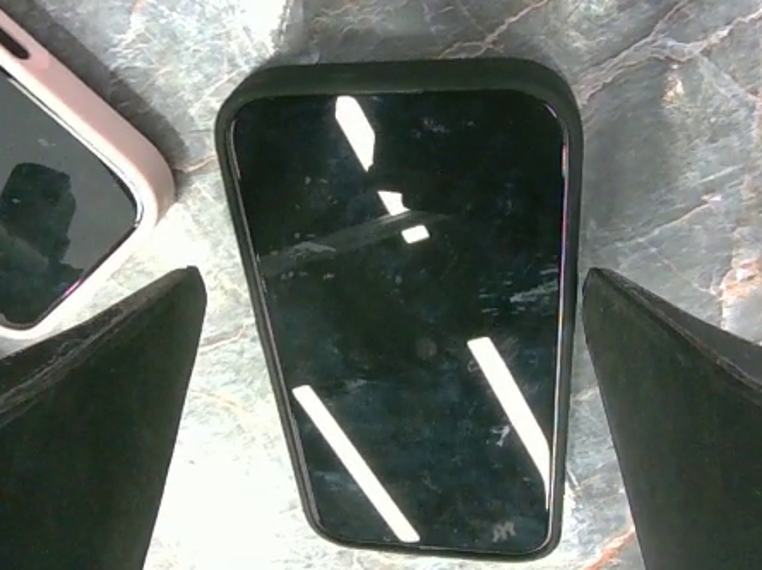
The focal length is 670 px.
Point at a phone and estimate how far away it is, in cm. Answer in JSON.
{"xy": [401, 194], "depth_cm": 14.0}
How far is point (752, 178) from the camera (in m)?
0.142
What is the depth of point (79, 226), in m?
0.156
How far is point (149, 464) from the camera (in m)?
0.116
